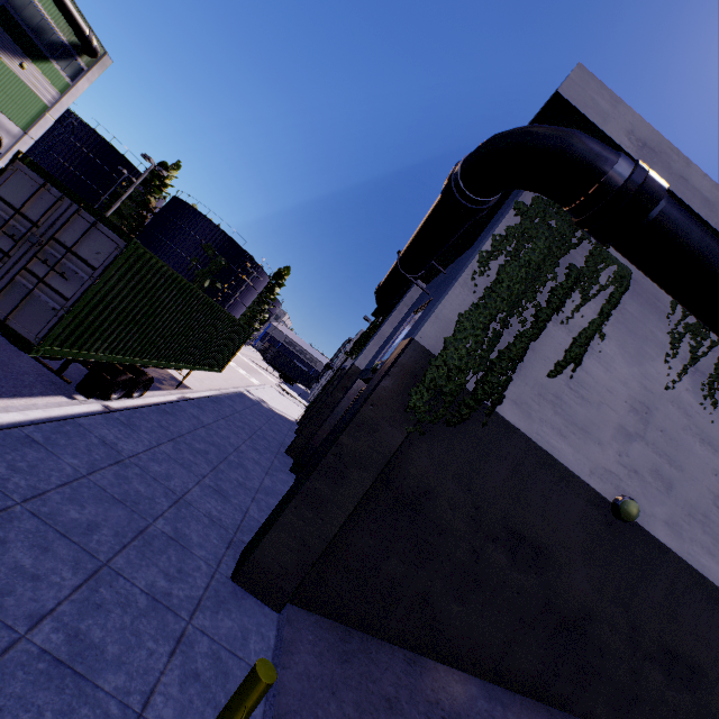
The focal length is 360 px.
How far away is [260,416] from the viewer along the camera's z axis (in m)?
19.2

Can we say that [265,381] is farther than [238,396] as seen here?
Yes

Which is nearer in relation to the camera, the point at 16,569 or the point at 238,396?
the point at 16,569

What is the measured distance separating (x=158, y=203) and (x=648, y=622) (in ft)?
242

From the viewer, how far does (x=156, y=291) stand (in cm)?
755

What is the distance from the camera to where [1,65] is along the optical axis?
26531 millimetres

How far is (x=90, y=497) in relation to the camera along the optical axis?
17.2 feet

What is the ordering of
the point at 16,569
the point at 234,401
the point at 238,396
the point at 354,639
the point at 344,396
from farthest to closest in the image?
1. the point at 238,396
2. the point at 234,401
3. the point at 344,396
4. the point at 354,639
5. the point at 16,569

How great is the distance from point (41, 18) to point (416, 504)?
139ft

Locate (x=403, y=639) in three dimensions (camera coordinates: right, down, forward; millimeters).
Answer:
(799, 5050, 6477)

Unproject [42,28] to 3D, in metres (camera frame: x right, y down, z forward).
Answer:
(-24.02, -25.04, 27.20)

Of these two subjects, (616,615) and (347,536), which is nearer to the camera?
(347,536)

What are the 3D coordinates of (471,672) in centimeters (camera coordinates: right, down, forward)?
(205, 573, 659)

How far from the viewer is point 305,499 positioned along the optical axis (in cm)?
592

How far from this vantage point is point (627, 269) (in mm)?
7402

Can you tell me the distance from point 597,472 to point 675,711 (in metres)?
4.87

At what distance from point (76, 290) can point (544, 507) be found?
9.07 metres

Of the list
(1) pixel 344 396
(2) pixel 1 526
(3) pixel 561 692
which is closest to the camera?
(2) pixel 1 526

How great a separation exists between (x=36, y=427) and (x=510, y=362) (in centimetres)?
824

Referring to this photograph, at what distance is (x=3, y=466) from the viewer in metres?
4.66

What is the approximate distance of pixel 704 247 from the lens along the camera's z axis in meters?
5.77

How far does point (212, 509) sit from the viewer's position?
7.28 m

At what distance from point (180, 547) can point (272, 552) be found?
4.62 ft
